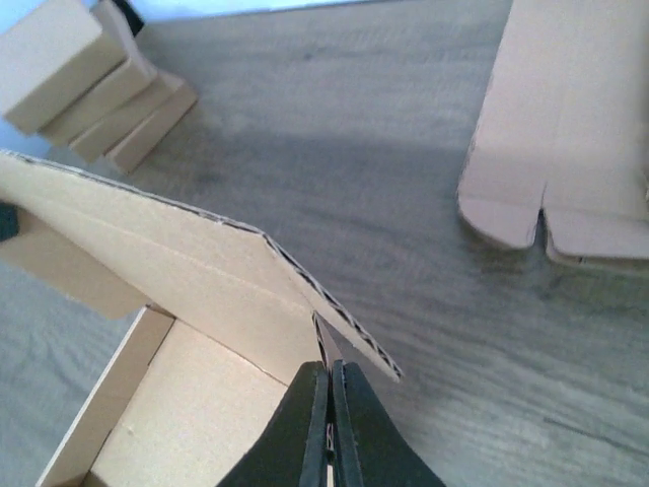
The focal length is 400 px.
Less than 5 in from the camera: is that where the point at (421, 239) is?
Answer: no
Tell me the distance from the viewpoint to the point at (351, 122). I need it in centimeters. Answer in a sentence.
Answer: The depth of the point at (351, 122) is 39.8 cm.
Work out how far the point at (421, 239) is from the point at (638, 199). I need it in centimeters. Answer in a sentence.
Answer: The vector from the point at (421, 239) to the point at (638, 199) has a length of 14.4 cm.
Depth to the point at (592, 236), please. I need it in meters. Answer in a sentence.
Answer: The point at (592, 236) is at a depth of 0.242 m.
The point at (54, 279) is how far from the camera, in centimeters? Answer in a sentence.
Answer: The camera sees the point at (54, 279) at a depth of 23.0 cm.
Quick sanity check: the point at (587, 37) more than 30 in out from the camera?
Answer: no
